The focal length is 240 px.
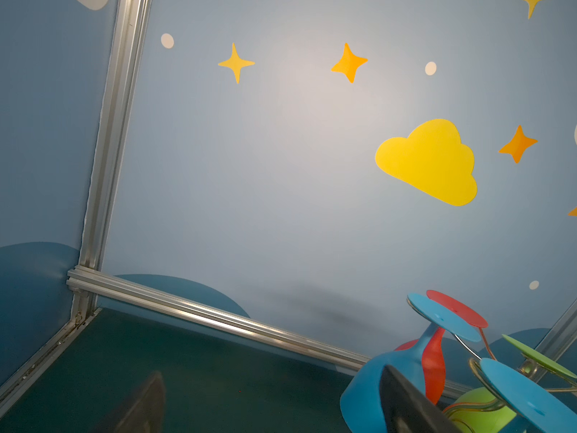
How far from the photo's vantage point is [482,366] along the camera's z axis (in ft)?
0.658

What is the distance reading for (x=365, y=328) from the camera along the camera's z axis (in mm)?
625

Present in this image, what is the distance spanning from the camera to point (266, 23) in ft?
1.418

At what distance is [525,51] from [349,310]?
1.912ft

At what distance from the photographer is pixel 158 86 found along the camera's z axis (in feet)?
1.400

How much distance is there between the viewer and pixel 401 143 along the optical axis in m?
0.517

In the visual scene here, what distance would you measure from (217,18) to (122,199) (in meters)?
0.349

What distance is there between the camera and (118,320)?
18.22 inches

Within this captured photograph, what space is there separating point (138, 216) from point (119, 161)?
0.103 metres

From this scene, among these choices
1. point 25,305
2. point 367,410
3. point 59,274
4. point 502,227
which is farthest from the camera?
point 502,227

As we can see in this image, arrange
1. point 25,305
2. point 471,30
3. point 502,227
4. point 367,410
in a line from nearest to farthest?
1. point 367,410
2. point 25,305
3. point 471,30
4. point 502,227

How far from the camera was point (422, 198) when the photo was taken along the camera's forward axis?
55.3 centimetres

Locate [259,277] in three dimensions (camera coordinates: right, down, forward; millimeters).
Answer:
(-69, 134, 549)

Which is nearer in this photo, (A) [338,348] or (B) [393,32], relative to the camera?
(B) [393,32]

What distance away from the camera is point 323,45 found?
1.487 feet

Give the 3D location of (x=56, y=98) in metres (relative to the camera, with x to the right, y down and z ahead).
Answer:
(-0.320, -0.152, 0.324)

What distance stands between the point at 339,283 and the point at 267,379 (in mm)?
254

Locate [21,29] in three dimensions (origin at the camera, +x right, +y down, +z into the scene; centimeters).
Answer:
(-29.2, -19.2, 26.1)

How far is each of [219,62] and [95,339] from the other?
20.42 inches

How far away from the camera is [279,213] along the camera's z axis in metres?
0.516

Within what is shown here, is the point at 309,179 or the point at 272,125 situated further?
the point at 309,179

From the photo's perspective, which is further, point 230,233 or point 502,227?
point 502,227

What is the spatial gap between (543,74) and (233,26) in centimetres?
58.1
